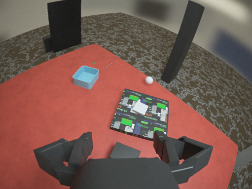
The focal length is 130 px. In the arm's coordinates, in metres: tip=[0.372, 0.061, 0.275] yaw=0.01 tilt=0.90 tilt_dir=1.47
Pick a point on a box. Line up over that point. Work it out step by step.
Box: at (123, 152)
Spot straight below the gripper: (110, 172)
Error right in the image ≈ 0.037 m
Error up in the image ≈ 0.058 m
Image right, in the arm's axes = (cos(yaw), sin(yaw)) = (cos(0.01), sin(0.01)) = (1.000, 0.010)
Image up, in the arm's axes = (-sin(yaw), cos(yaw)) = (-0.010, 1.000)
Move = error right × image right + error up × image up = 0.037 × (1.000, 0.010) + 0.058 × (-0.010, 1.000) = (0.036, 0.058) m
New position = tip + move = (0.372, 0.061) + (0.036, 0.058) = (0.408, 0.119) m
Length of the move = √(0.036² + 0.058²) = 0.068 m
Lined up already (within 0.02 m)? 0.068 ≥ 0.02, so no
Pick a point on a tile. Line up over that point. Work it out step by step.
Tile: at (140, 108)
Spot straight below the gripper: (110, 172)
Error right in the image ≈ 0.103 m
Error up in the image ≈ 0.227 m
Image right, in the arm's axes = (cos(yaw), sin(yaw)) = (cos(0.01), sin(0.01)) = (1.000, 0.010)
Image up, in the arm's axes = (-sin(yaw), cos(yaw)) = (-0.010, 1.000)
Move = error right × image right + error up × image up = 0.103 × (1.000, 0.010) + 0.227 × (-0.010, 1.000) = (0.101, 0.228) m
New position = tip + move = (0.372, 0.061) + (0.101, 0.228) = (0.473, 0.289) m
Length of the move = √(0.101² + 0.228²) = 0.249 m
Lined up already (within 0.02 m)? 0.249 ≥ 0.02, so no
